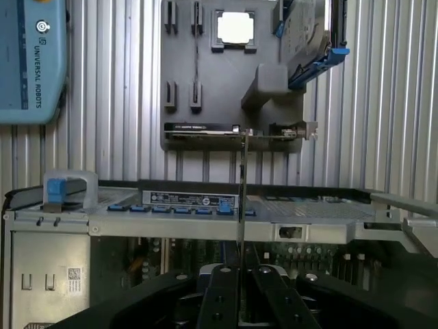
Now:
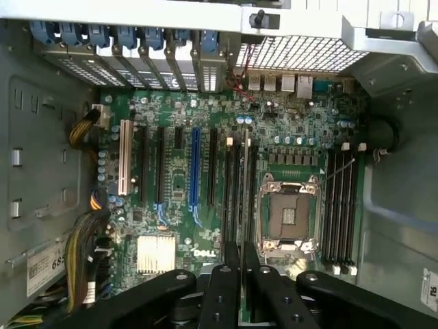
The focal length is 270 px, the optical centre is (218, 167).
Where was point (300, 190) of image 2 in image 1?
hidden
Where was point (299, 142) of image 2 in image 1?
[308, 252]
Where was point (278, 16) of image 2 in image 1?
[300, 228]
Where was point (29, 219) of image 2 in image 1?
out of view
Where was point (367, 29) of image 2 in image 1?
[365, 223]
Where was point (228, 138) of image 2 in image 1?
hidden
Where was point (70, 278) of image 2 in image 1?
out of view
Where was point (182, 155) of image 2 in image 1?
[211, 261]
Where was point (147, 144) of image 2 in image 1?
[182, 252]
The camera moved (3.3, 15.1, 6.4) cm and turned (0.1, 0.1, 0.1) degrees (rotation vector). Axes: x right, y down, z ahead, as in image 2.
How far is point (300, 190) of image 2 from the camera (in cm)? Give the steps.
Match in image 1: hidden, so can't triangulate
Depth ≈ 32.8 cm
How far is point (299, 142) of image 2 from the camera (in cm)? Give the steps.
Match in image 1: (308, 252)
Lens distortion: small
Without the rotation = (308, 252) rotated by (-0.1, -0.1, -0.1) degrees = (308, 252)
Shift in y = 252 - 142 = 110 px
Pixels from centre = 252 - 167 = 85 px
Depth = (focal length * move down - pixels from centre * move ahead) / shift = (270 * 15.1 - 85 * 6.4) / 110 = (4077 - 544) / 110 = 3533 / 110 = 32.1 cm
